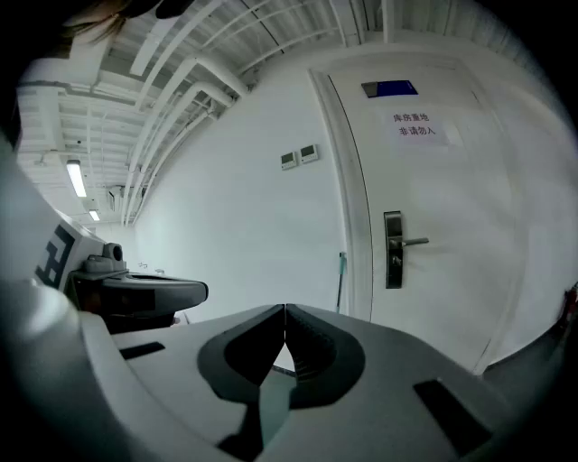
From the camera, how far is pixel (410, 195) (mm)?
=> 457 millimeters
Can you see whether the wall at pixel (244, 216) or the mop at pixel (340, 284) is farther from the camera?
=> The wall
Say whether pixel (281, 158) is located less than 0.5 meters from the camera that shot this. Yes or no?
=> No
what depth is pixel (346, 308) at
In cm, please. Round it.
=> 59 centimeters
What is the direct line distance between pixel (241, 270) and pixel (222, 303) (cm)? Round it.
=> 45 centimeters
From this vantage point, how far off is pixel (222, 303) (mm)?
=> 1024 millimeters
